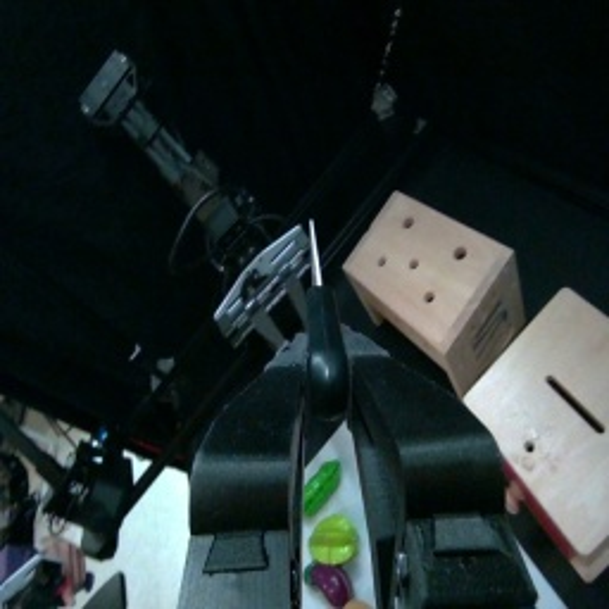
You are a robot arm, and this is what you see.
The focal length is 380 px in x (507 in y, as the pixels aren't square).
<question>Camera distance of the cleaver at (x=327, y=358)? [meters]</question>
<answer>It's 0.114 meters away.</answer>
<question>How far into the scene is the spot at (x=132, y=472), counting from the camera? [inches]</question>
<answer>It's 33.9 inches away.</answer>
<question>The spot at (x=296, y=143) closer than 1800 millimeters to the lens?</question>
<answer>Yes.</answer>
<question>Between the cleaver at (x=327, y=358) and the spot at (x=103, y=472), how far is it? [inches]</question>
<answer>Somewhere around 34.2 inches.</answer>
